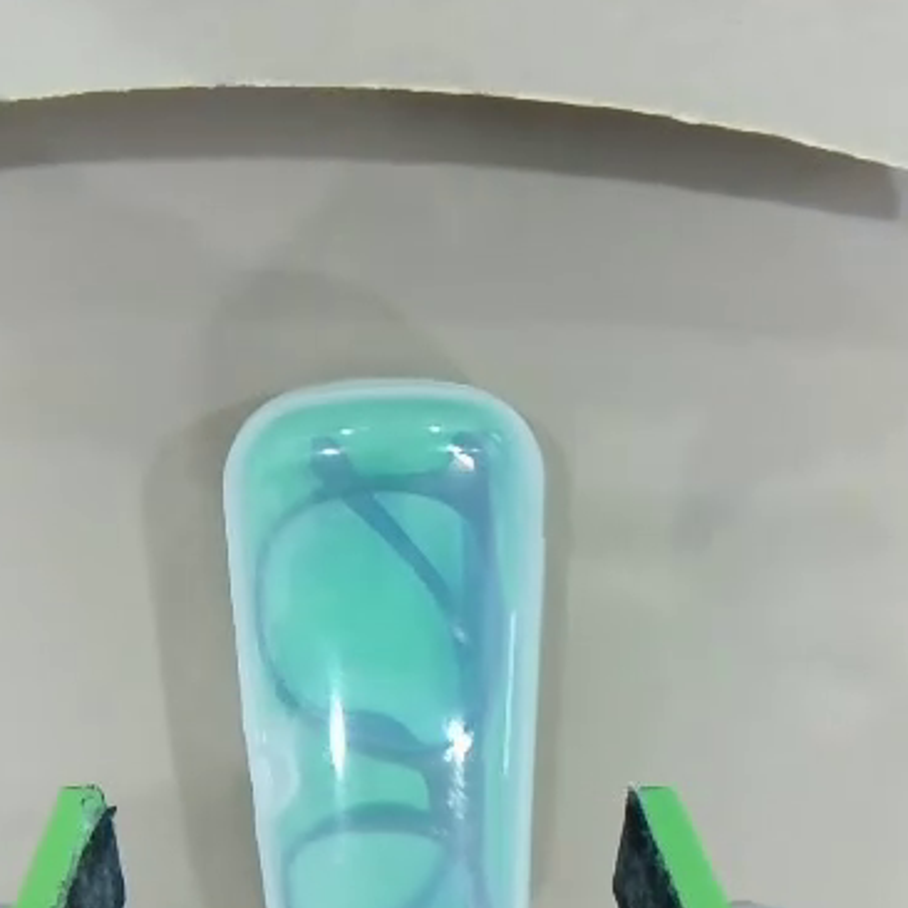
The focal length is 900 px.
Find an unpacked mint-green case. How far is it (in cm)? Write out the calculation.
Location: (373, 688)
Edges: (244, 723), (534, 723)
Span in the image = 534 − 244 = 290 px
Physical span ≈ 6.7 cm
Distance from the camera = focal length × physical span / span in the image = 900 × 6.7 / 290 = 20.8 cm
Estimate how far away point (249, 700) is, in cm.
19.3
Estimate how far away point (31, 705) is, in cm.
19.2
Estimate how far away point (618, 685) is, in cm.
21.3
